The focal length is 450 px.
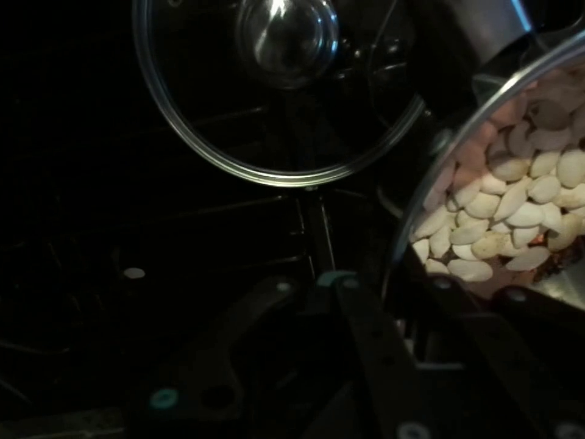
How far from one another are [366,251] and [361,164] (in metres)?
0.078

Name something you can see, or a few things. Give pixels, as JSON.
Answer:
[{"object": "glass lid", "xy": [289, 179]}]

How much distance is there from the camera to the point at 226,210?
36.1cm

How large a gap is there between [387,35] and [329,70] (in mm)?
45

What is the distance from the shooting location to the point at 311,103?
0.323 m

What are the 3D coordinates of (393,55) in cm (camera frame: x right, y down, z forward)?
(6.9, -11.2, 30.4)

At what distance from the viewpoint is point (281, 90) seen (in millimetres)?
321

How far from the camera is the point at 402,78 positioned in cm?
30.9

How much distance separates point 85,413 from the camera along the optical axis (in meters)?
0.468

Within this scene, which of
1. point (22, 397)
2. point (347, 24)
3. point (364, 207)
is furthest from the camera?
point (22, 397)

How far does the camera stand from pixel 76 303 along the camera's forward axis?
1.333 feet

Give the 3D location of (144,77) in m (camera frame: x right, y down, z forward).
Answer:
(-0.102, -0.098, 0.312)

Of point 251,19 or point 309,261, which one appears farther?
point 309,261

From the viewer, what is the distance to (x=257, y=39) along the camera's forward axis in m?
0.309

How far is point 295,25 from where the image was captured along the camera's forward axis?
0.302 metres

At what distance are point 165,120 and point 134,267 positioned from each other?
0.454 ft

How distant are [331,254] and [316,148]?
0.091 m

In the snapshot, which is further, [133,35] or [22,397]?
[22,397]
